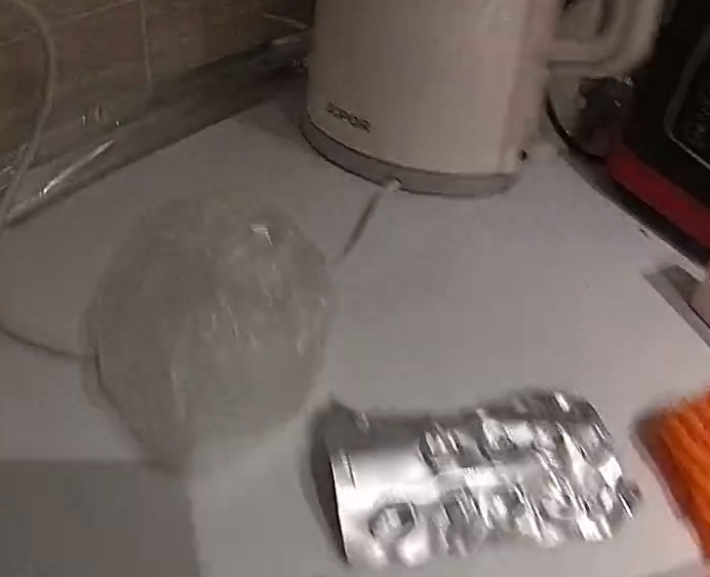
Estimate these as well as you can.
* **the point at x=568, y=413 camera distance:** 0.242m
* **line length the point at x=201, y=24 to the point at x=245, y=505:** 0.311m
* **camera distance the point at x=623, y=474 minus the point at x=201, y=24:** -0.148m
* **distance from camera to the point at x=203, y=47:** 0.396m
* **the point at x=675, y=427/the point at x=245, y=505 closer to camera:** The point at x=245, y=505
